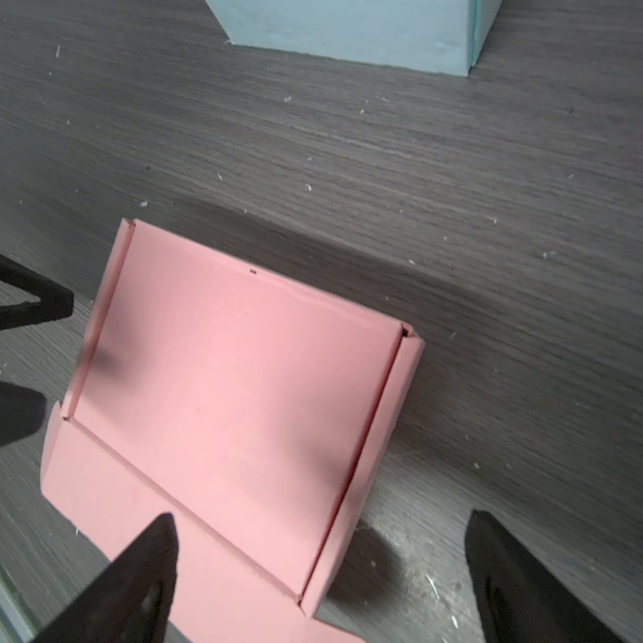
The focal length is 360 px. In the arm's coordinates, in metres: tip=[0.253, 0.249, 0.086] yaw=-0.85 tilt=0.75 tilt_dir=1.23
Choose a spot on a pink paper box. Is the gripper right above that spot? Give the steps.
Pink paper box: at (224, 418)
Going straight down, the gripper lands at: (361, 496)
Offset right in the picture: about -0.056 m
Offset up in the picture: about 0.024 m
Picture right, in the arm's axes = (cos(yaw), sin(yaw)) = (cos(-0.85), sin(-0.85)) = (0.660, -0.751)
Picture up, in the arm's axes = (-sin(yaw), cos(yaw)) = (0.751, 0.660)
Move = offset right * picture right + offset up * picture up = -0.056 * (0.660, -0.751) + 0.024 * (0.751, 0.660) = (-0.019, 0.058) m
New position = tip + move = (0.253, 0.249) + (-0.019, 0.058) = (0.234, 0.307) m
Length of the move = sqrt((-0.019)^2 + 0.058^2) = 0.061 m
Lined up (within 0.02 m)? 0.061 >= 0.02, so no
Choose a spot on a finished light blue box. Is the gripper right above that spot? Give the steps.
Finished light blue box: at (417, 34)
Going straight down, the gripper lands at: (361, 496)
Offset right in the picture: about 0.026 m
Offset up in the picture: about 0.178 m
Picture right, in the arm's axes = (cos(yaw), sin(yaw)) = (cos(-0.85), sin(-0.85)) = (0.660, -0.751)
Picture up, in the arm's axes = (-sin(yaw), cos(yaw)) = (0.751, 0.660)
Move = offset right * picture right + offset up * picture up = 0.026 * (0.660, -0.751) + 0.178 * (0.751, 0.660) = (0.151, 0.098) m
New position = tip + move = (0.253, 0.249) + (0.151, 0.098) = (0.404, 0.347) m
Length of the move = sqrt(0.151^2 + 0.098^2) = 0.180 m
Lined up (within 0.02 m)? 0.180 >= 0.02, so no
